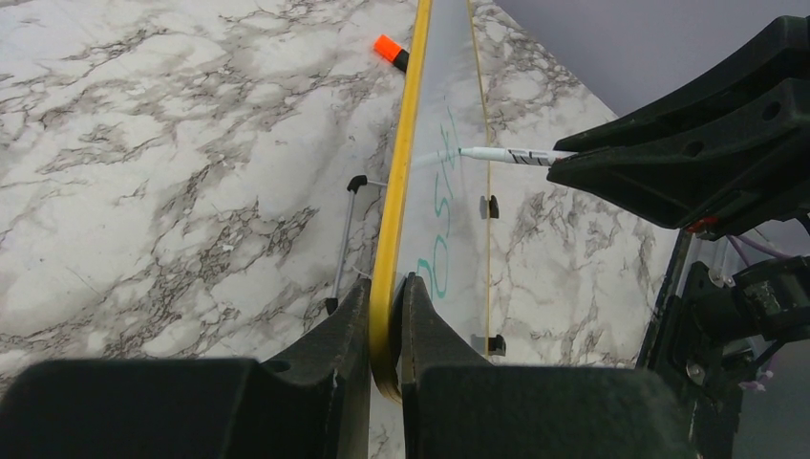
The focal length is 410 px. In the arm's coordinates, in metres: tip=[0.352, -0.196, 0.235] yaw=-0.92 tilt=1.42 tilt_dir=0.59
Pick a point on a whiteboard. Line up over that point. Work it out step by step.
Whiteboard: at (434, 231)
Where the gripper would land: (388, 287)
Offset right in the picture: about 0.026 m
Offset up in the picture: about 0.038 m
Picture right, in the arm's axes = (cos(yaw), sin(yaw)) = (cos(-0.92), sin(-0.92)) = (0.606, -0.796)
Picture up, in the arm's axes = (-sin(yaw), cos(yaw)) = (0.796, 0.606)
Move = offset right * picture right + offset up * picture up = 0.026 * (0.606, -0.796) + 0.038 * (0.796, 0.606) = (0.046, 0.002) m
New position = tip + move = (0.352, -0.196) + (0.046, 0.002) = (0.398, -0.194) m
Distance to move = sqrt(0.046^2 + 0.002^2) = 0.046 m
Already lined up (within 0.02 m)? 0.046 >= 0.02, so no
